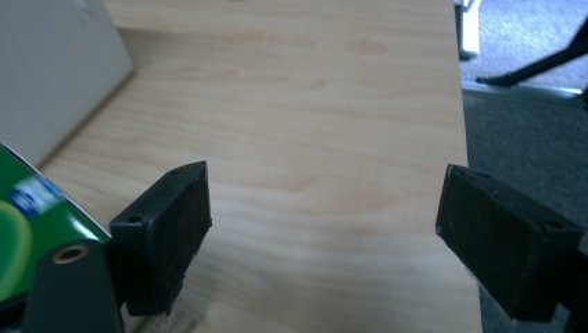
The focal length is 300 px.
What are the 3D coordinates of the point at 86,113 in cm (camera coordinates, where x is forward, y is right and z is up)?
(22.6, -15.6, 4.0)

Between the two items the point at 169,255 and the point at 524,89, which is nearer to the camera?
the point at 169,255

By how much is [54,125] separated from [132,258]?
0.195 meters

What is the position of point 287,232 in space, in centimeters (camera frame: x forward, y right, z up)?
(17.0, -0.3, -3.7)

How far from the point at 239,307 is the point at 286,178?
3.16 inches

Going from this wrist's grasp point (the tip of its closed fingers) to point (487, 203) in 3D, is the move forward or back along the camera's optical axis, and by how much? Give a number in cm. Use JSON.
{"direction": "back", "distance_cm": 3.6}

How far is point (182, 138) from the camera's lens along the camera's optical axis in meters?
0.221

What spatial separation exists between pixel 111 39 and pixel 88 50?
0.024m

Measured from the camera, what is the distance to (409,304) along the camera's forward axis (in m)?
0.143

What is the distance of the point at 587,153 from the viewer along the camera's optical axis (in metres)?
0.915

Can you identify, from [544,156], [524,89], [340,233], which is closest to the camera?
[340,233]

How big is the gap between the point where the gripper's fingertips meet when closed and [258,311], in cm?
7.6

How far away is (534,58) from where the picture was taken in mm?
1225

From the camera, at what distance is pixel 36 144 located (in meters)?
0.196

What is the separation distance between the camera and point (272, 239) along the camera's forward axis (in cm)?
16.8

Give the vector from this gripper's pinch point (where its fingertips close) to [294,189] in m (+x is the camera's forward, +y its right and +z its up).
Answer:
(0.076, -0.008, -0.008)

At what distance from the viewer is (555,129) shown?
3.209 ft

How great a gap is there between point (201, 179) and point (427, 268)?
12.5cm

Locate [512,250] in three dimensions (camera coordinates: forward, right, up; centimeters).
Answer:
(6.8, 5.0, -1.9)

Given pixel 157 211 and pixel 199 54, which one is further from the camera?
pixel 199 54

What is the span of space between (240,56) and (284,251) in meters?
0.200

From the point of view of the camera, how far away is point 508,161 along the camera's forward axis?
36.03 inches

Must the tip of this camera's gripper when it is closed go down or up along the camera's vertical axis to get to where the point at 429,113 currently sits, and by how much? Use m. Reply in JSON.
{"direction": "up", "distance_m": 0.046}

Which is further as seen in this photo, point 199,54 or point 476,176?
point 199,54

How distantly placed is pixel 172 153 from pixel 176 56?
13.0 centimetres

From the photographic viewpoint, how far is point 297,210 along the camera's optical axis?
0.586ft

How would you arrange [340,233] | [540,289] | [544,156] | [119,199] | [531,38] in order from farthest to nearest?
[531,38] > [544,156] > [119,199] > [340,233] > [540,289]
